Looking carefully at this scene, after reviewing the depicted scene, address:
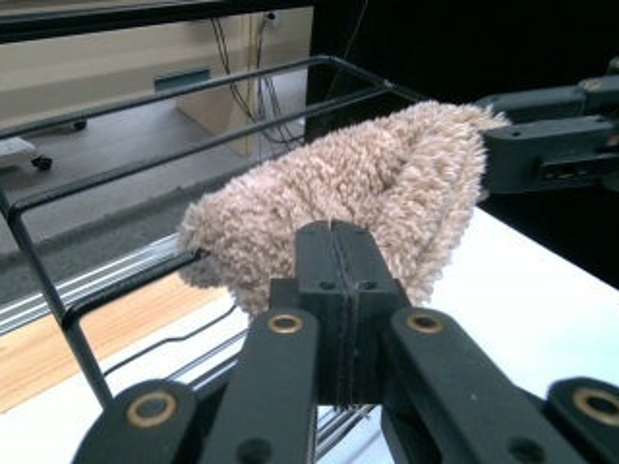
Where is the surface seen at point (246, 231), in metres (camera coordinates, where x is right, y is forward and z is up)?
(-0.021, 0.137, 0.000)

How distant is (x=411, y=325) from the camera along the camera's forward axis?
2.73 inches

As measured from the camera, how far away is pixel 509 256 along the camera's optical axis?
21.89 inches

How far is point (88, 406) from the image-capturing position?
338mm

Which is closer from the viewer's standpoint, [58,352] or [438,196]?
[438,196]

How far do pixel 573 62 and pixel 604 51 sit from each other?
0.222ft

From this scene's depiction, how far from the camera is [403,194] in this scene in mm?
146

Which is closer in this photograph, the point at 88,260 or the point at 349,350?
the point at 349,350

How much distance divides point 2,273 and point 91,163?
23.96 inches

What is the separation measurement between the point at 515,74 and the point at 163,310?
121.0cm

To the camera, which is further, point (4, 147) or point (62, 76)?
point (4, 147)

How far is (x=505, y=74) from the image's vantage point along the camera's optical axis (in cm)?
125.0

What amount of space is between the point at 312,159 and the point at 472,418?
11.4 cm

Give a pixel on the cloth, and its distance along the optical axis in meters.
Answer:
[358, 184], 0.152 meters

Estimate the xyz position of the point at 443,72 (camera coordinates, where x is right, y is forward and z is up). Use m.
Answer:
(0.437, 1.398, 0.523)

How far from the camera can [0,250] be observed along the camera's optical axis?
4.069 ft

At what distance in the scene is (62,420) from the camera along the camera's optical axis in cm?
32.7

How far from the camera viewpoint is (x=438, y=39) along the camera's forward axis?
1376mm
